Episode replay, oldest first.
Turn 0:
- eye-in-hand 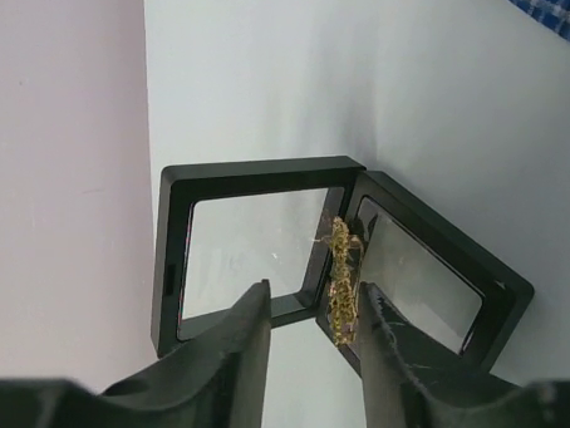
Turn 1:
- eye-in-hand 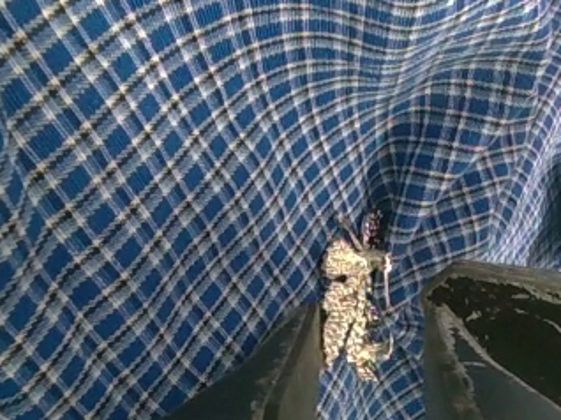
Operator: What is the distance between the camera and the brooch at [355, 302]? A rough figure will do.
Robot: I'd say 0.16 m.
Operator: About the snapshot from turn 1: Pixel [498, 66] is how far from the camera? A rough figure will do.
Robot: It's roughly 0.15 m from the lens.
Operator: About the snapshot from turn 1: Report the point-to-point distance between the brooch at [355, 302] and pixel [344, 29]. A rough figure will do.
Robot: It's about 0.07 m.
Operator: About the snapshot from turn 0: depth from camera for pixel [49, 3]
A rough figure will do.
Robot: Maybe 0.40 m.
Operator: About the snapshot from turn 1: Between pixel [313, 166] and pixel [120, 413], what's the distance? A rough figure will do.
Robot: Looks like 0.06 m.
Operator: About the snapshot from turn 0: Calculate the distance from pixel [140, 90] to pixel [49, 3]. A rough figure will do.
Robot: That's roughly 0.09 m.
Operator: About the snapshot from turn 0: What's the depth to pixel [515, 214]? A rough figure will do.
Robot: It's about 0.14 m away.
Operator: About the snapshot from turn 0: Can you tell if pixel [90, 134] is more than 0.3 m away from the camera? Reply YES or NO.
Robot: YES
